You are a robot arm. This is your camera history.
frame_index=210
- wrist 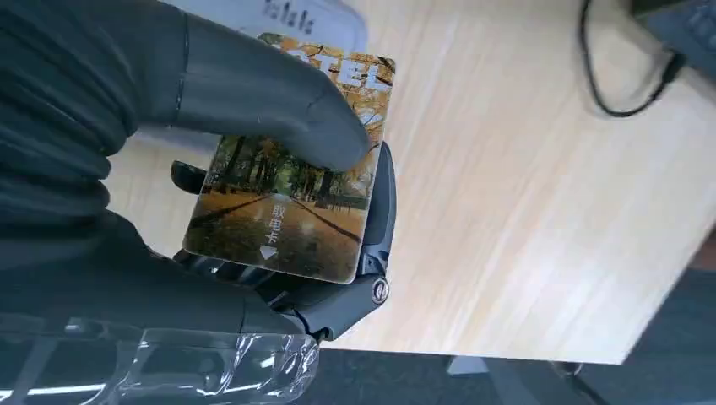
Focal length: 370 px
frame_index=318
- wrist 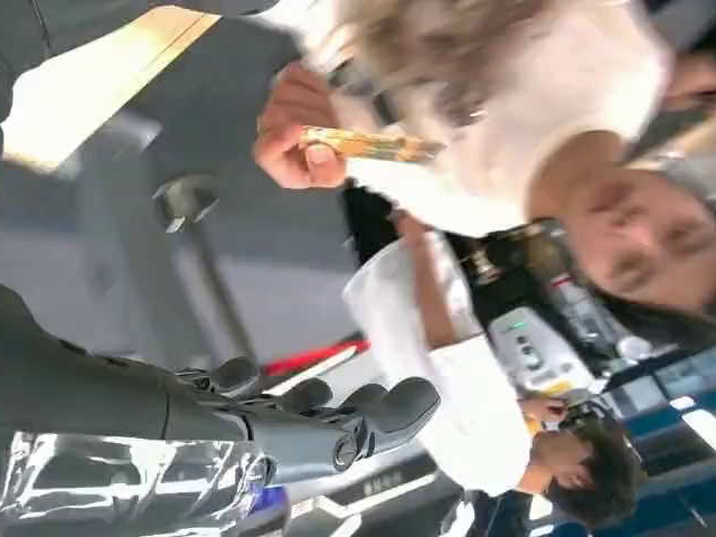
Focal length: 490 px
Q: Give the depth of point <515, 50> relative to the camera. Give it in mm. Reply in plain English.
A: The distance between the lens and point <515, 50> is 742 mm.
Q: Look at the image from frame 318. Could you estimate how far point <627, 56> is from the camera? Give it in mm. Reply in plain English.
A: The depth at point <627, 56> is 736 mm.
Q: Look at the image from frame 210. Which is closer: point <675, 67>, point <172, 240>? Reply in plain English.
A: Of point <675, 67> and point <172, 240>, the camera is closer to point <172, 240>.
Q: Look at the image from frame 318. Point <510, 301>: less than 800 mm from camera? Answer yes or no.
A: no
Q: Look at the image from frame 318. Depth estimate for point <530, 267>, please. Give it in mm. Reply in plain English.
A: The picture puts point <530, 267> at a depth of 1700 mm.
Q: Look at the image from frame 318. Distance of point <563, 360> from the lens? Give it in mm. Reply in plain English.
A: The distance between the lens and point <563, 360> is 1570 mm.
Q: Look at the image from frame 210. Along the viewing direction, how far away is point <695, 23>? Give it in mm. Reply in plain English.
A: The distance between the camera and point <695, 23> comes out to 252 mm.
